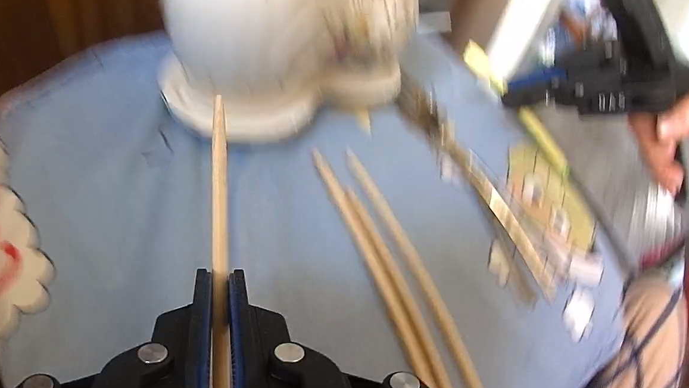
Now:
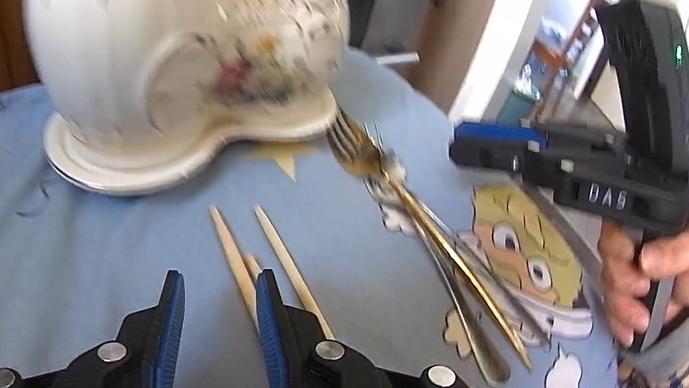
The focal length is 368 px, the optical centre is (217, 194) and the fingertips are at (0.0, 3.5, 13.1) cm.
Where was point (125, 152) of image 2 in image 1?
[245, 105]
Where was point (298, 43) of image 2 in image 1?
[387, 22]
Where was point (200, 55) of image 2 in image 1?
[324, 30]
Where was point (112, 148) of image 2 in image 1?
[233, 102]
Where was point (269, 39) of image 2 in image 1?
[366, 17]
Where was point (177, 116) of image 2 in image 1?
[295, 76]
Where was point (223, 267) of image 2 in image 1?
[331, 205]
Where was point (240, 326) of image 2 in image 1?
[352, 258]
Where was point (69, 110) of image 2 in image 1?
[206, 69]
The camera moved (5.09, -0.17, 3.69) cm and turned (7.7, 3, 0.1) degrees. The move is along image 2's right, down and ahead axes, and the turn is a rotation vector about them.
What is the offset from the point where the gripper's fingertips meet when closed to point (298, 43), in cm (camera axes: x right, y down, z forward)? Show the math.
Same point in image 1: (387, 22)
Lens distortion: too large to triangulate
Estimated depth ≈ 16.4 cm
Right of the camera ≈ 3.9 cm
Down from the camera ≈ -7.3 cm
From the fingertips = (right, down, depth) - fingertips = (3.9, -7.3, 16.4) - (0.0, 3.5, 13.1) = (3.9, -10.8, 3.3) cm
Between the fingers? no
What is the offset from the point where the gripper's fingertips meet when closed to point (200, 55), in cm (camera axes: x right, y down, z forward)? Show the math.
Same point in image 1: (324, 30)
Lens distortion: too large to triangulate
Estimated depth ≈ 14.0 cm
Right of the camera ≈ -0.6 cm
Down from the camera ≈ -5.6 cm
From the fingertips = (right, down, depth) - fingertips = (-0.6, -5.6, 14.0) - (0.0, 3.5, 13.1) = (-0.6, -9.1, 0.9) cm
Between the fingers? no
